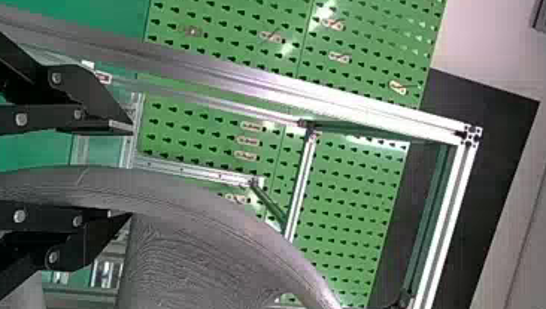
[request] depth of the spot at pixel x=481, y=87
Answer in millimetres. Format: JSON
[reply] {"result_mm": 1407}
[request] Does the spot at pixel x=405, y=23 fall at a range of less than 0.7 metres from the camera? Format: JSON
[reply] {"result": false}
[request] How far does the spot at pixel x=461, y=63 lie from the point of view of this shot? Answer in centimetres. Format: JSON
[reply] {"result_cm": 139.4}
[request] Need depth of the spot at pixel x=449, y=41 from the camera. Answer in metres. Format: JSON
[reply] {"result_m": 1.373}
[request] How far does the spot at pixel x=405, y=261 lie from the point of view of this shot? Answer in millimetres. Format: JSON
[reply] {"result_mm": 1340}
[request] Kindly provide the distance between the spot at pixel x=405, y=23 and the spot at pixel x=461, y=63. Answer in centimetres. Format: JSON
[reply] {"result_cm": 36.8}
